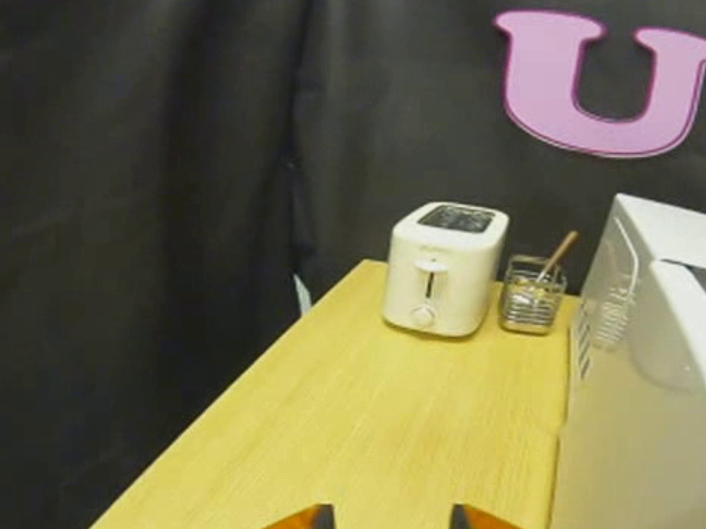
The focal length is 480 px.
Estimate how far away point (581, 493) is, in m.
0.319
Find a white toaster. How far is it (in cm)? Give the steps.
Location: (442, 262)
Edge pixels: (387, 257), (494, 278)
Apparent size = sqrt((494 - 387)**2 + (278 - 257)**2) = 109 px
Physical size ~ 12.9 cm
Distance from the camera = focal length * physical size / apparent size = 480 * 12.9 / 109 = 56.8 cm
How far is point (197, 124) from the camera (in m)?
0.531
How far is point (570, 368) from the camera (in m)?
0.539
